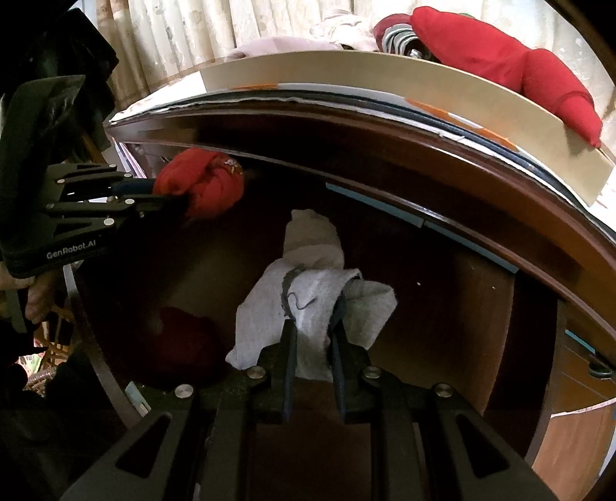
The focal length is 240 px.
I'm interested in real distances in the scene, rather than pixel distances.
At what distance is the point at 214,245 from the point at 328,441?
8.52 inches

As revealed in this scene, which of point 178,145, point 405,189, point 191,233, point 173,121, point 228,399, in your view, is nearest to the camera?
point 228,399

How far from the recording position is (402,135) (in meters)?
0.09

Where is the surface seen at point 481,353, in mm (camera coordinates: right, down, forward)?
(148, 76, 156)

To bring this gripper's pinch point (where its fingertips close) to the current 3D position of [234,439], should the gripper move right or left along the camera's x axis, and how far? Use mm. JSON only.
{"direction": "left", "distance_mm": 19}

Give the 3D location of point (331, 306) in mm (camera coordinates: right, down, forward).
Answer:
(9, 18, 102)

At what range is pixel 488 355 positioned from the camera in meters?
0.15

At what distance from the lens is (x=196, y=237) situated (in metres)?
0.25

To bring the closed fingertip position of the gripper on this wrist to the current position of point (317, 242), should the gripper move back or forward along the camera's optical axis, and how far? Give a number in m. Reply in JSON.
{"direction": "forward", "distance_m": 0.047}

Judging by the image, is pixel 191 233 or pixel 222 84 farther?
pixel 191 233

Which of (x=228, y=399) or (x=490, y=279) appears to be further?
(x=490, y=279)

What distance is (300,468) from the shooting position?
12.5 cm

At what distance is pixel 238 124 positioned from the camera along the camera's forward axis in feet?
0.44

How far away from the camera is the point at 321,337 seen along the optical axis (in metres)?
0.10

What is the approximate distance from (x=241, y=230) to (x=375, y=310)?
18.3 centimetres

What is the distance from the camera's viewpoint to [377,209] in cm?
25.1

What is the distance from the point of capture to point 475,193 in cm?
8.4

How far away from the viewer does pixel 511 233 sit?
8.4 centimetres

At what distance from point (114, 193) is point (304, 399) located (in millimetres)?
208

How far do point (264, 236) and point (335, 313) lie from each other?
160 mm

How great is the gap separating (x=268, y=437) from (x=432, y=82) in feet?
0.76

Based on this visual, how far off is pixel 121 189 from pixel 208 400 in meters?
0.16

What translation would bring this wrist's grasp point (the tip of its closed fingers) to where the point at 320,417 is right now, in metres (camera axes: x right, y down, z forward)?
(0.006, 0.073, 0.016)

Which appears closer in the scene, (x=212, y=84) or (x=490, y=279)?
(x=212, y=84)

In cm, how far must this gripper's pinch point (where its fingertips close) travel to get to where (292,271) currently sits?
3.6

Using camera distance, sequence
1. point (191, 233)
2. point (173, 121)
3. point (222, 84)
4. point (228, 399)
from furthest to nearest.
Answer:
point (191, 233)
point (173, 121)
point (222, 84)
point (228, 399)

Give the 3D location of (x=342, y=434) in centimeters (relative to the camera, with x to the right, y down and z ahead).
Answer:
(2.2, 12.0, 13.6)
